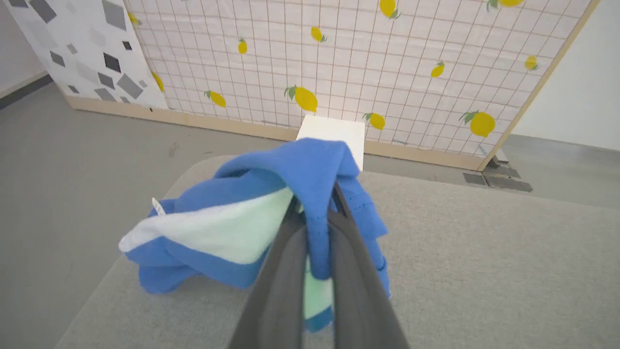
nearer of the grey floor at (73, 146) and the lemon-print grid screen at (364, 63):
the lemon-print grid screen
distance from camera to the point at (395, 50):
649 millimeters
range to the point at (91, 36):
769 millimeters
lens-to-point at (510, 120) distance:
717 millimeters
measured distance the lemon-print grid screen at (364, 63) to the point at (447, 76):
241 millimeters
